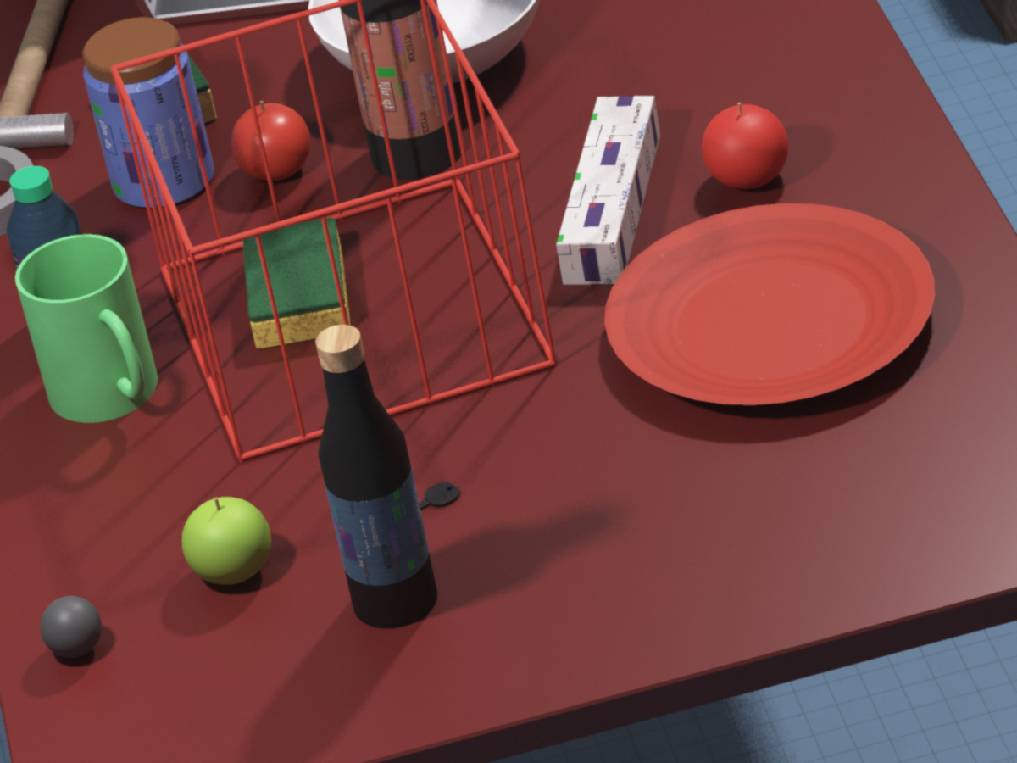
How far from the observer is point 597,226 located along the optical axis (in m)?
3.008

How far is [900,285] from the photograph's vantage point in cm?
293.7

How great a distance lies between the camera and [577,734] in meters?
2.660

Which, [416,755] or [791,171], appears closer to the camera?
[416,755]

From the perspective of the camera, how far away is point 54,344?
293.3cm

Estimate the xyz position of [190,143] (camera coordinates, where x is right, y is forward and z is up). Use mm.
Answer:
(-254, 3160, 190)

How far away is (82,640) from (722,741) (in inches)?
38.98

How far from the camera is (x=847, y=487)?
278.4 centimetres

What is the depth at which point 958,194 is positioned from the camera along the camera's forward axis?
3.039 meters

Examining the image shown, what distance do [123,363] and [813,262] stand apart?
1.721ft

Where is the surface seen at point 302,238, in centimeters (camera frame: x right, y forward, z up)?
(-15.9, 306.6, 11.1)

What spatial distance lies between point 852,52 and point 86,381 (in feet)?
2.308

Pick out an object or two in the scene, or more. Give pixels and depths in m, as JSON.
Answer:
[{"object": "key", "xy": [440, 495], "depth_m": 2.839}, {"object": "ball", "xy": [70, 626], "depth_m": 2.734}]

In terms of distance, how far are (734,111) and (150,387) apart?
0.500m

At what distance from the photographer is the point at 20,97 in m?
3.305

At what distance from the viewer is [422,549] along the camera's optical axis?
106.97 inches

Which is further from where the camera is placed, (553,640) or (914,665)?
(914,665)

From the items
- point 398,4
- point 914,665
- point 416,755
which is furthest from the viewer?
point 914,665
